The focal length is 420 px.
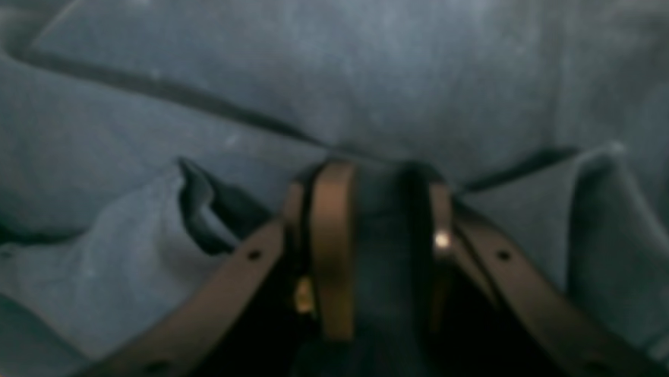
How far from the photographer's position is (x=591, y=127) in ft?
0.349

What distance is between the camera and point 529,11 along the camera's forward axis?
0.110m

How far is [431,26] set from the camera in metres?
0.115

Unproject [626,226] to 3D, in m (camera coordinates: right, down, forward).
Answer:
(0.078, 0.010, 0.102)

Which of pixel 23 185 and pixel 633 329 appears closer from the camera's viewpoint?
pixel 633 329

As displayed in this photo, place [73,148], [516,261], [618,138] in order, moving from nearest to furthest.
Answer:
[516,261]
[618,138]
[73,148]

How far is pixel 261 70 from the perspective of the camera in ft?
0.425

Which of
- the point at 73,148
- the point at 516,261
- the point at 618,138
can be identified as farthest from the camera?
the point at 73,148

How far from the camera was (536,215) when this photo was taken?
106 mm

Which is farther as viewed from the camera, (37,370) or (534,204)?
(37,370)

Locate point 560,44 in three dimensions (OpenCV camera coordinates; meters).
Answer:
(0.061, -0.039, 0.108)

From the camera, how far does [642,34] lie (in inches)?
4.05

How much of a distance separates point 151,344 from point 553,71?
111 mm

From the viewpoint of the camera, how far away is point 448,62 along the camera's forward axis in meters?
0.114

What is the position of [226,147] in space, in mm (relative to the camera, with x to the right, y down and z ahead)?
(-32, -12, 134)

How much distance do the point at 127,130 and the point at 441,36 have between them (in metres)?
0.101

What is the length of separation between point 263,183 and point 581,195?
0.303 ft

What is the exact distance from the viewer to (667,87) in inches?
3.97

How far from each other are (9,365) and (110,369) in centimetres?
14.5

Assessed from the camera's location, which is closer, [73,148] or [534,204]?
[534,204]

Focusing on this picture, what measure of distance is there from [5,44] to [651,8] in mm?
199

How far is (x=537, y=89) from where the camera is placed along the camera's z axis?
109 mm
